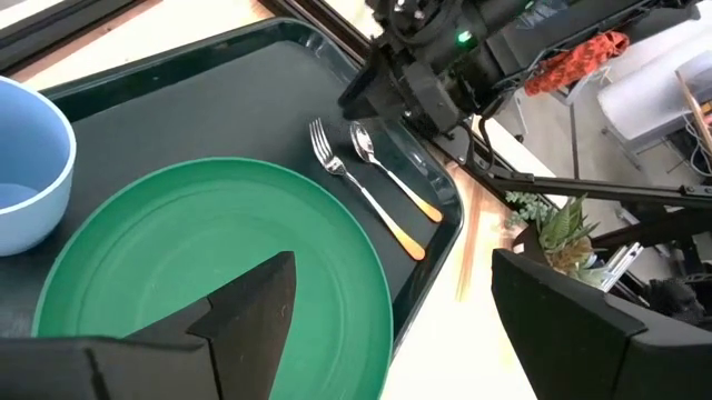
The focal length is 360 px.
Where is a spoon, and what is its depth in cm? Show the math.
Location: (359, 135)
Opposite edges: (349, 127), (431, 219)
Span in the image = √((431 − 349)² + (219 − 127)²) = 123 px
True span ≈ 16.1 cm
Depth = focal length × true span ÷ span in the image = 360 × 16.1 ÷ 123 = 47.1 cm
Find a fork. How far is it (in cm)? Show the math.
Location: (332, 162)
Opposite edges: (309, 128), (415, 259)
Span in the image = √((415 − 309)² + (259 − 128)²) = 169 px
True span ≈ 20.0 cm
Depth = focal length × true span ÷ span in the image = 360 × 20.0 ÷ 169 = 42.6 cm
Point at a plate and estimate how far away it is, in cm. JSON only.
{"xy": [198, 221], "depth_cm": 29.4}
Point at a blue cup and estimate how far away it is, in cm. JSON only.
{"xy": [38, 143], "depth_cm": 20.9}
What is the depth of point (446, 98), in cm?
29.4
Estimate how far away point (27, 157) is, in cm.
22.1
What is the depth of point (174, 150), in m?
0.32
